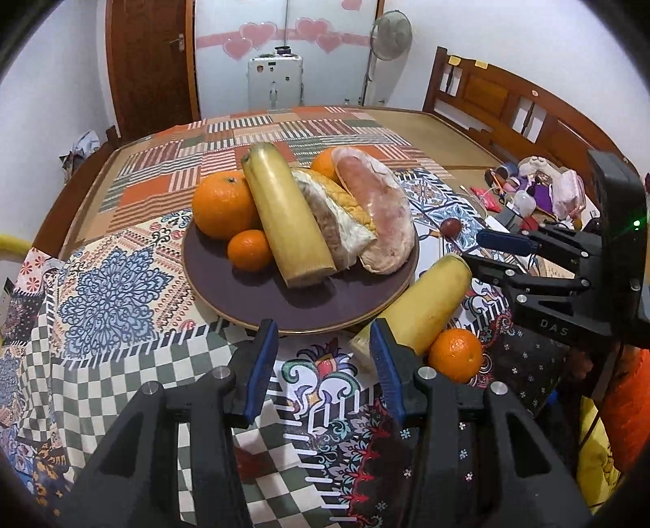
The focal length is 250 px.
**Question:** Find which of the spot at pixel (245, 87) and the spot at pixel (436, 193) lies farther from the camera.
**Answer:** the spot at pixel (245, 87)

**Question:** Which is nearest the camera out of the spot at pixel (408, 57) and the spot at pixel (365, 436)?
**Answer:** the spot at pixel (365, 436)

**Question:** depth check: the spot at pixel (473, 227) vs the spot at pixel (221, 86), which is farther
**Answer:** the spot at pixel (221, 86)

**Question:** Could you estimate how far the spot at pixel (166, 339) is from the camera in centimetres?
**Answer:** 14.8 centimeters

